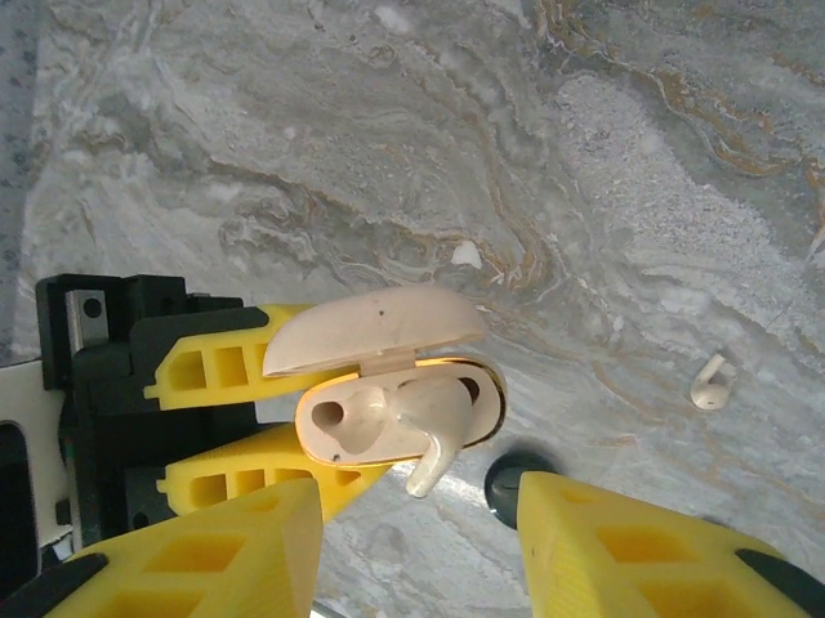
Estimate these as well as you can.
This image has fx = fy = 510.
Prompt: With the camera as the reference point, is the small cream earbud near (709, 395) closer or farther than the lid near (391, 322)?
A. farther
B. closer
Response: A

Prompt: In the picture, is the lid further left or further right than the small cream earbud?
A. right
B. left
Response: B

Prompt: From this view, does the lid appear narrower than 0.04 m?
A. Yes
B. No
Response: A

